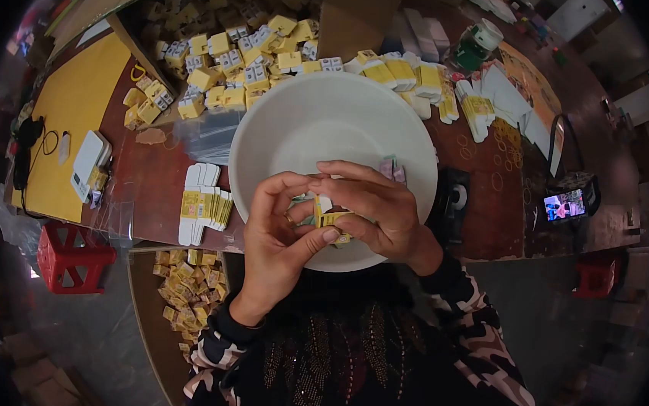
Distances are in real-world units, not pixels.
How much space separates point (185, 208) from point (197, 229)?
4.7cm

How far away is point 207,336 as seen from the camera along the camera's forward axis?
0.265 m

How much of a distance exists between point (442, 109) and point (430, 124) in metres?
0.054

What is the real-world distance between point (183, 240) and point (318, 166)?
0.327 m

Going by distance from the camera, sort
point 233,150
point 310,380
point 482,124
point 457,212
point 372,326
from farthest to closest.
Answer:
point 482,124
point 457,212
point 233,150
point 372,326
point 310,380

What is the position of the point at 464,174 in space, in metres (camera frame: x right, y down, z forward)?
(0.277, -0.060, 0.404)

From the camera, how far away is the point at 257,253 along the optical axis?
21.1cm

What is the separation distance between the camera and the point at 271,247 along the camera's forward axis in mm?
214

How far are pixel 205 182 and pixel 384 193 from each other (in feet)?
1.126

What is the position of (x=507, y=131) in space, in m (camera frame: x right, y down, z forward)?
(0.512, -0.207, 0.488)

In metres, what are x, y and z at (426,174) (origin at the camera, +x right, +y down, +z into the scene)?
(0.167, -0.049, 0.359)

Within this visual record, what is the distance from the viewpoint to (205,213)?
39.3cm

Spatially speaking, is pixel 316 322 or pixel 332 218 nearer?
pixel 332 218

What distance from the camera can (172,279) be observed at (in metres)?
0.635

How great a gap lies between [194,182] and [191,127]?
112 millimetres

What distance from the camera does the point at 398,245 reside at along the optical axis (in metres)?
0.229

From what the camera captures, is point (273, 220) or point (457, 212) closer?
point (273, 220)

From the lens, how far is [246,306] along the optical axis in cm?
22.6

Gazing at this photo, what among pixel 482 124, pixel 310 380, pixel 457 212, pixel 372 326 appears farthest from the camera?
pixel 482 124

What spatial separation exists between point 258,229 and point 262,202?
26 mm

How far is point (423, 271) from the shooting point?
277 millimetres

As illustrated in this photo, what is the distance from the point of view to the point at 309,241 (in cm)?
22.2

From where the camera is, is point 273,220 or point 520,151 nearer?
point 273,220
